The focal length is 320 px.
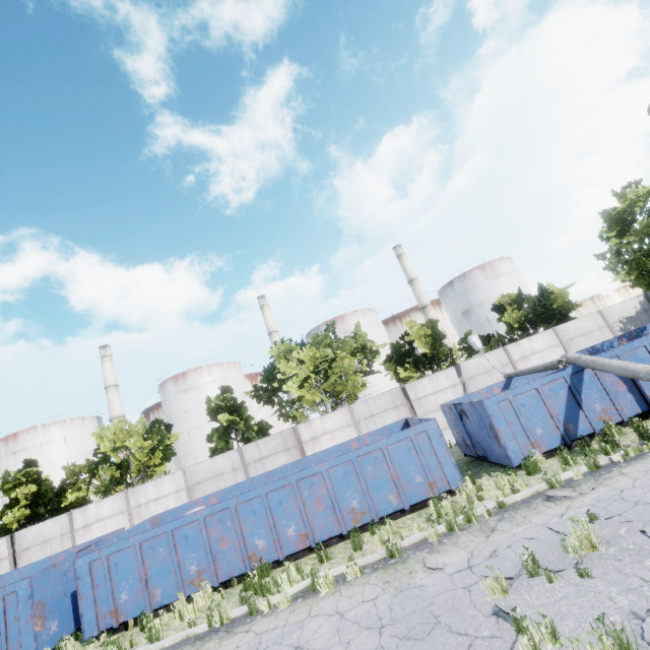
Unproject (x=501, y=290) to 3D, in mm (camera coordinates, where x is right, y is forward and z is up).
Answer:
(27092, 49969, 5231)

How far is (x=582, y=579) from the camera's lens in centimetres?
478

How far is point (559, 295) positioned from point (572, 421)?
45.1 ft

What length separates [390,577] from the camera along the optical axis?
6.84 m

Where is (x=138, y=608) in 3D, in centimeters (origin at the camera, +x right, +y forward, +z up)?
(-511, 891, -778)

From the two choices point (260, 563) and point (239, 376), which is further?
point (239, 376)

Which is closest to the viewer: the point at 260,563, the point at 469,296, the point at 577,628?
the point at 577,628

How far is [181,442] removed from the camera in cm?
4619

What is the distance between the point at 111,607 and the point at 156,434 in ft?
42.1

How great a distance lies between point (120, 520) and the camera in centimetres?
1628

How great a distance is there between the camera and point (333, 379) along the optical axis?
19.7 meters

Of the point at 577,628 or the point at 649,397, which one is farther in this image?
the point at 649,397

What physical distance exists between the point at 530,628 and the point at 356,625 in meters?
3.04

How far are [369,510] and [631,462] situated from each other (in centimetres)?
675

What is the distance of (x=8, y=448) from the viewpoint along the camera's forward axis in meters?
46.2

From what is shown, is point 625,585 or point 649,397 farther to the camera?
point 649,397

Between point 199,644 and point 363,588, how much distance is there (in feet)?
12.5

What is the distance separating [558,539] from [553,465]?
4246 millimetres

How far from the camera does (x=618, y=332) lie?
18000mm

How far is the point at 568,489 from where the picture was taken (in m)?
7.71

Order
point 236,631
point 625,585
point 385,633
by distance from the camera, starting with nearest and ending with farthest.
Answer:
1. point 625,585
2. point 385,633
3. point 236,631

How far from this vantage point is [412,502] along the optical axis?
32.2ft

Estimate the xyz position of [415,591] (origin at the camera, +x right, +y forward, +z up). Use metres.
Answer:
(1.69, 6.05, -4.96)
